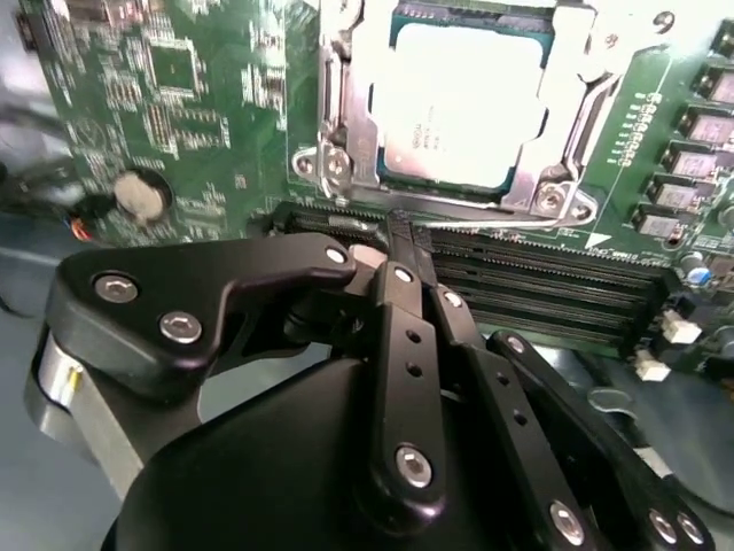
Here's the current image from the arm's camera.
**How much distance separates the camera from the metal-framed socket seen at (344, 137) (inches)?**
Roughly 5.7 inches.

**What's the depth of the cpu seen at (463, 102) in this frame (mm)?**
It's 128 millimetres away.

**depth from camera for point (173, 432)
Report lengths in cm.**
About 6.7 centimetres from the camera.

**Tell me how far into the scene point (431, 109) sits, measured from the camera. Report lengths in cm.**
Depth: 13.1 centimetres.

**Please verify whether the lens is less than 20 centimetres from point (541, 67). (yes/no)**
yes

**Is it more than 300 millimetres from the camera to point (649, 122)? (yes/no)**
no

